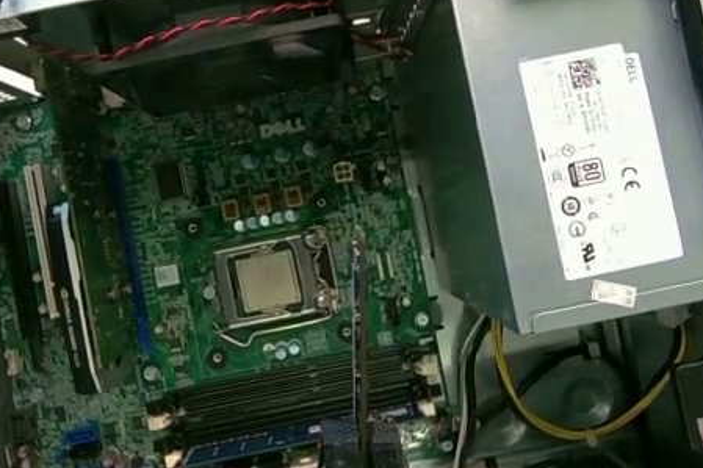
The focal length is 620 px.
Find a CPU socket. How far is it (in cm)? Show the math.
Location: (271, 279)
Edge pixels: (218, 287), (331, 270)
Span in pixels = √((331 - 218)² + (287 - 270)²) = 114 px
True span ≈ 6.4 cm
Depth = focal length × true span / span in pixels = 620 × 6.4 / 114 = 34.8 cm
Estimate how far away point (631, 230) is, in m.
0.21
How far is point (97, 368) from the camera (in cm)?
28.2
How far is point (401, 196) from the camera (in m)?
0.36
